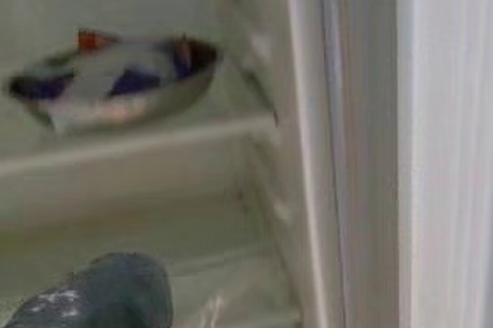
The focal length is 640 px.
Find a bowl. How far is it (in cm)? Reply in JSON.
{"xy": [113, 75], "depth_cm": 45.6}
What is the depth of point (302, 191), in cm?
42.1
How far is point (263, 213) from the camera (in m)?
0.677
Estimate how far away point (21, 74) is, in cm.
46.9
